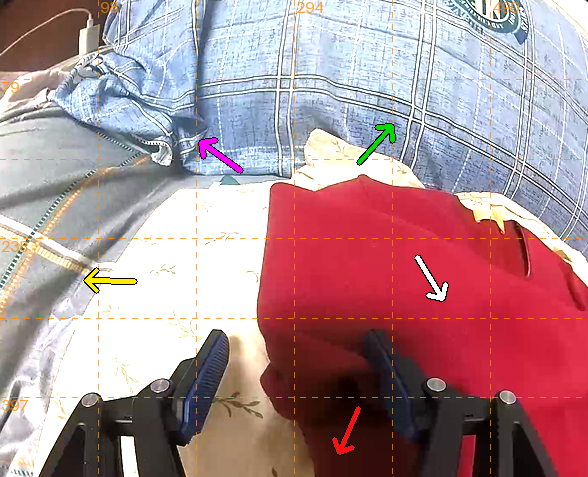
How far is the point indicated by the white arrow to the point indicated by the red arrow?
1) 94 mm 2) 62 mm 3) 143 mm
1)
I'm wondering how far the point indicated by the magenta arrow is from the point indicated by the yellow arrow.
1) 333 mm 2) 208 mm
2)
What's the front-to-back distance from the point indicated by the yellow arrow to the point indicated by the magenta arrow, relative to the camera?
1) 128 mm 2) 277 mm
1)
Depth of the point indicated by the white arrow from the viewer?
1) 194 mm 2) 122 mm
2)
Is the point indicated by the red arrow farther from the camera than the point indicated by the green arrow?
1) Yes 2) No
2)
